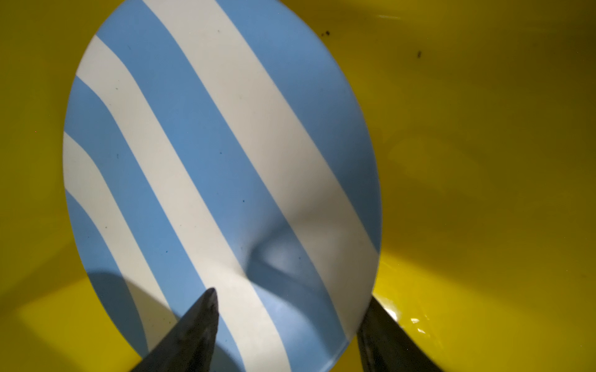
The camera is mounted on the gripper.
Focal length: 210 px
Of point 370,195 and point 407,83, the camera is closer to point 370,195.
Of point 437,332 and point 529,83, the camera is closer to point 529,83.
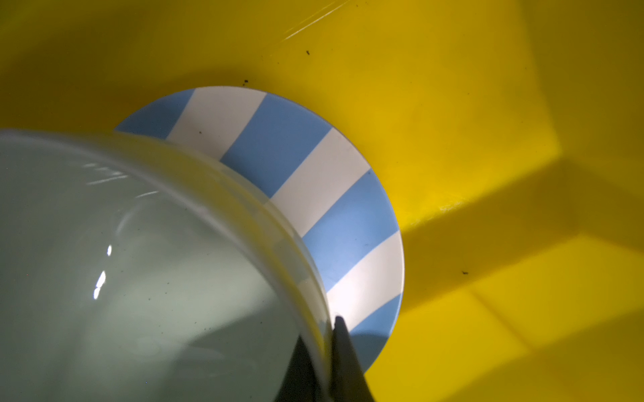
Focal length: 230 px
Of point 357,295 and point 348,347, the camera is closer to point 348,347.
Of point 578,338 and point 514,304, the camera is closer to point 578,338.
